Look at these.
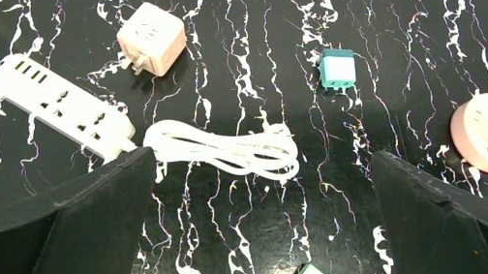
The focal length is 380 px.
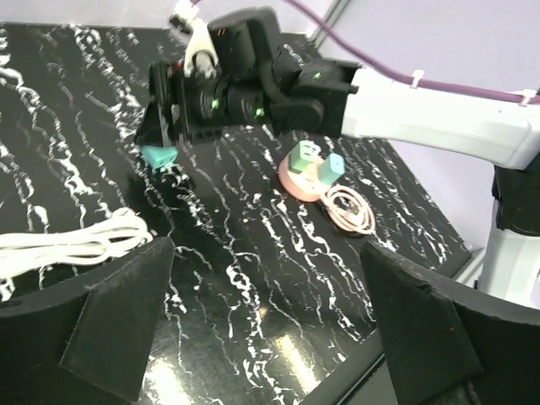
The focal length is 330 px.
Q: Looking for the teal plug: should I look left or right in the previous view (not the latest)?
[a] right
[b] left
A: a
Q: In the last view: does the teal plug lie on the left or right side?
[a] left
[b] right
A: a
